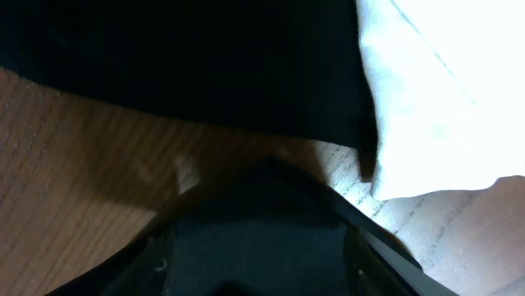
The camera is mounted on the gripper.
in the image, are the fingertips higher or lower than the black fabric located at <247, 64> lower
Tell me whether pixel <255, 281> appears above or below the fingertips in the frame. below
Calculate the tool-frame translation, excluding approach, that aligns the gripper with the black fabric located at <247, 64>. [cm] left by 0.4 cm, up by 6.0 cm
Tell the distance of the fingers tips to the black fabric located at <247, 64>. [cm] 6.1 cm
